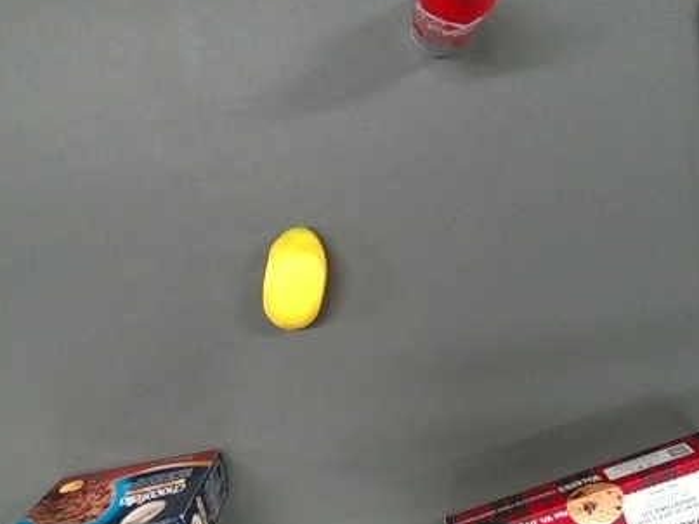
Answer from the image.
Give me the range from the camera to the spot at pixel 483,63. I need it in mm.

503

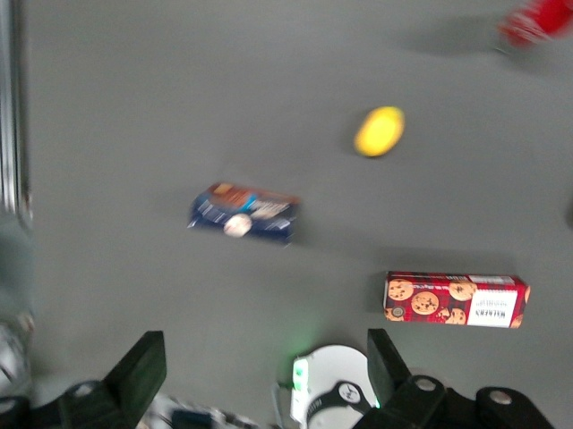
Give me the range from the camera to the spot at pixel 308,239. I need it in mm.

600

